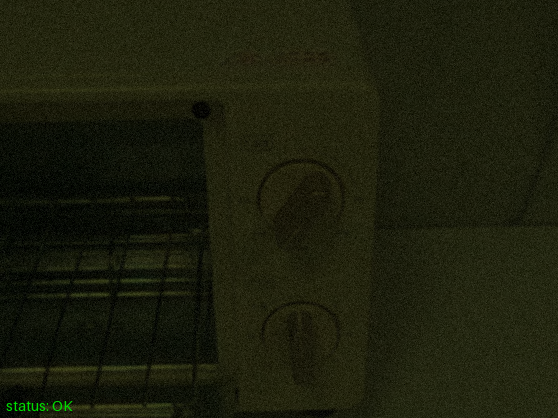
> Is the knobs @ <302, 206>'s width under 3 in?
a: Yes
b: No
a
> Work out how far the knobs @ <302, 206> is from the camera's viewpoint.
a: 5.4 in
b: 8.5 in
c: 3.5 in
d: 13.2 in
d
